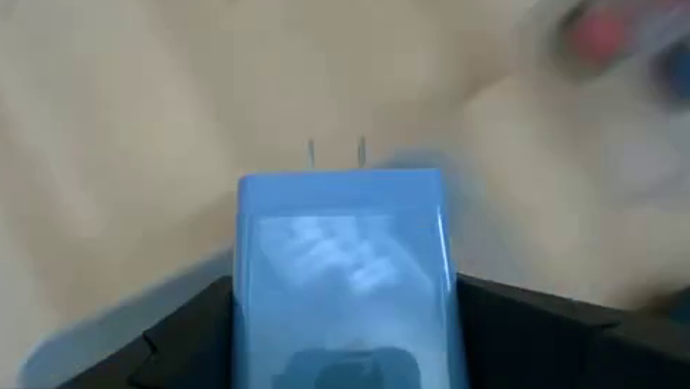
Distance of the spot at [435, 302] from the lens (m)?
0.092 meters.

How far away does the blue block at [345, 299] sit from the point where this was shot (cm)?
9.1 centimeters.

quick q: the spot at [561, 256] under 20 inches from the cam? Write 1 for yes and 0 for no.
1

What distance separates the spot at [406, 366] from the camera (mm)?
87 millimeters.

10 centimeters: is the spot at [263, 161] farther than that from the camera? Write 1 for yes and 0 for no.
1

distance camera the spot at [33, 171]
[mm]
234 millimeters.

